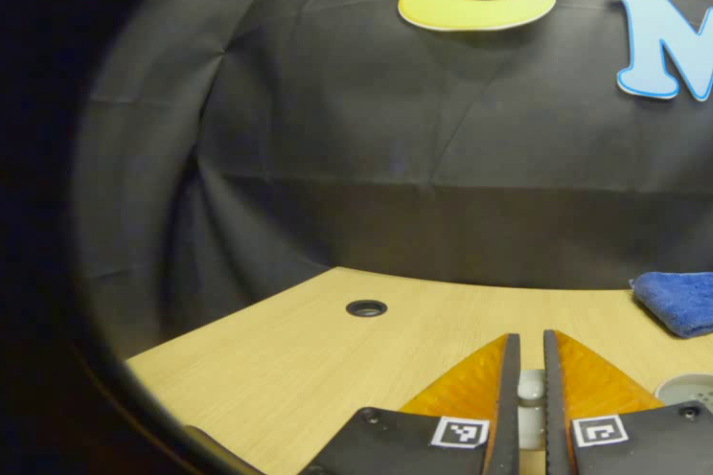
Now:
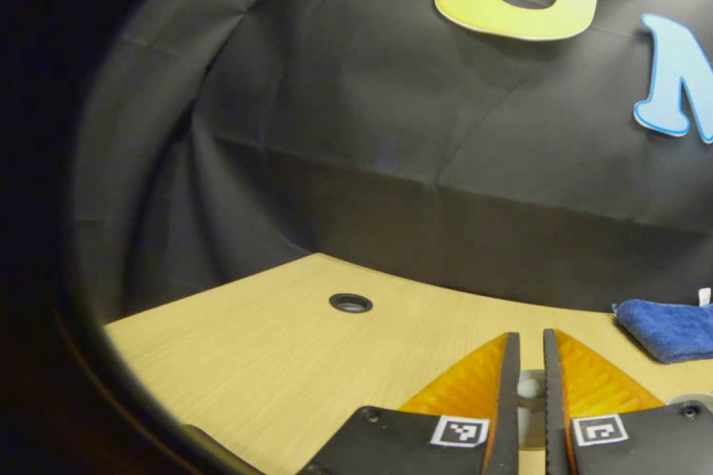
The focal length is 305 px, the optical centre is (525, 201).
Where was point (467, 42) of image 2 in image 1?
[437, 43]
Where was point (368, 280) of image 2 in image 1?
[385, 285]
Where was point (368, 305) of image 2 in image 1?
[383, 308]
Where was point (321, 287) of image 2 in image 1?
[338, 298]
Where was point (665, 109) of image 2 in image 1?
[650, 74]
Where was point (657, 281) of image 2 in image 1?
[677, 248]
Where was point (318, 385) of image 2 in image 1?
[331, 385]
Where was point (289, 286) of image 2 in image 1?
[308, 300]
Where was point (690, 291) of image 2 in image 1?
[711, 257]
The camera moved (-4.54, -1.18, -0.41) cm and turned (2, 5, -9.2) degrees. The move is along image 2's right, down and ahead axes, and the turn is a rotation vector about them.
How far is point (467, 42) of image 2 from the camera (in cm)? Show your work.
Match in image 1: (437, 43)
Lens distortion: too large to triangulate
Depth ≈ 47.8 cm
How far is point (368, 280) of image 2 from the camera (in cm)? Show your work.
Match in image 1: (385, 285)
Lens distortion: too large to triangulate
Depth ≈ 44.9 cm
